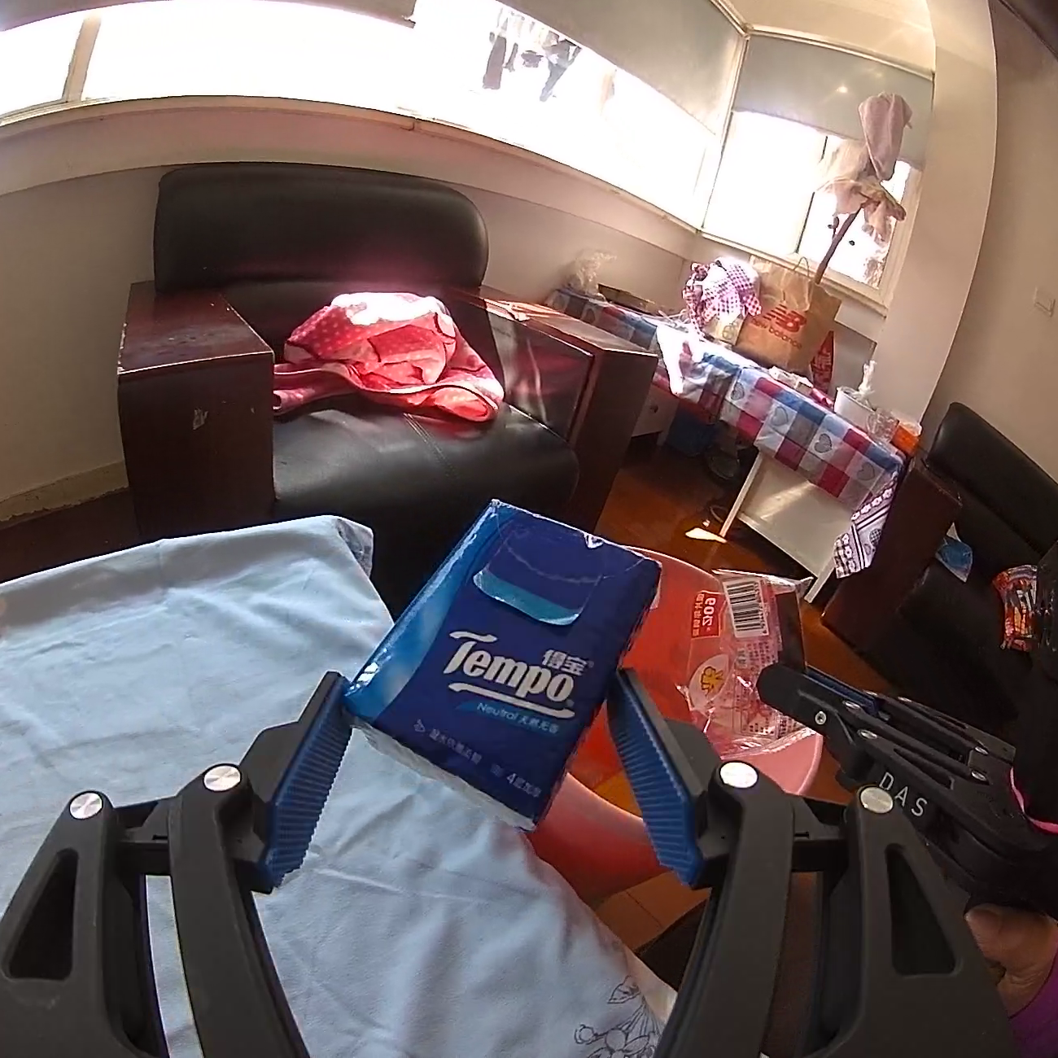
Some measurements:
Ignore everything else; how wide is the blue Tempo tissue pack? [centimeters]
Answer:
Approx. 5.1 cm.
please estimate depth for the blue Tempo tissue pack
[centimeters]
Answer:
Approx. 10.8 cm.
